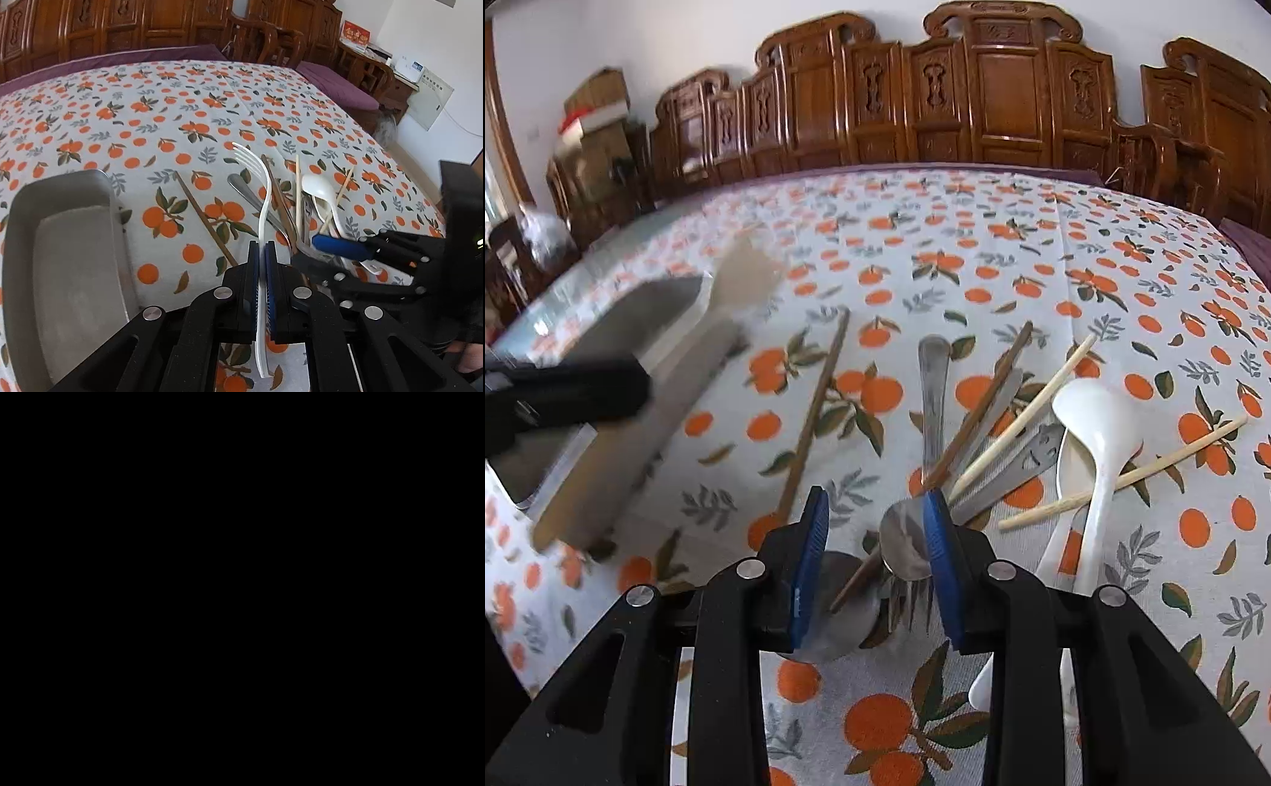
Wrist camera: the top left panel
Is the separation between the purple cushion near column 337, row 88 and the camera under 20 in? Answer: No
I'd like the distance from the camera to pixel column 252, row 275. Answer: Approx. 4 in
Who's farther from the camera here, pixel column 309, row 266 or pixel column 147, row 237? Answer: Pixel column 147, row 237
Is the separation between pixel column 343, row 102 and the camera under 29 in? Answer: No
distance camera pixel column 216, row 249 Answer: Approx. 9 in
